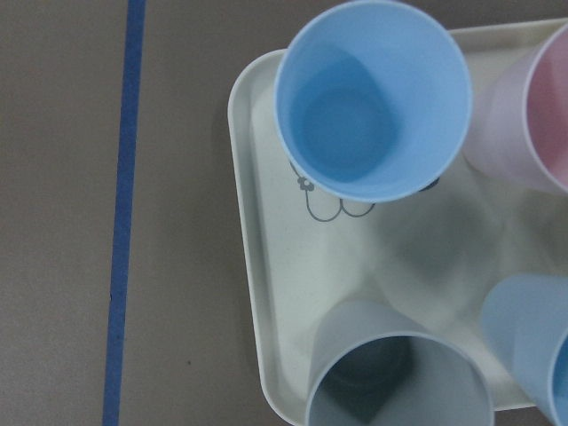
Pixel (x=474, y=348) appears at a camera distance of 25.0 cm.
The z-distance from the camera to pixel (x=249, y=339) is 24.8 cm.
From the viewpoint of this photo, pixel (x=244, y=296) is 24.6 cm away.
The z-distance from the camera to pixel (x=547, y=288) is 20.4 cm.
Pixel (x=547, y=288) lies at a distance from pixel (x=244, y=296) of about 16.0 cm.
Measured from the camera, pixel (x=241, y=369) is 24.9 cm away.
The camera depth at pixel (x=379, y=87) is 22.2 cm.
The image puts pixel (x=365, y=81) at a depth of 22.4 cm.
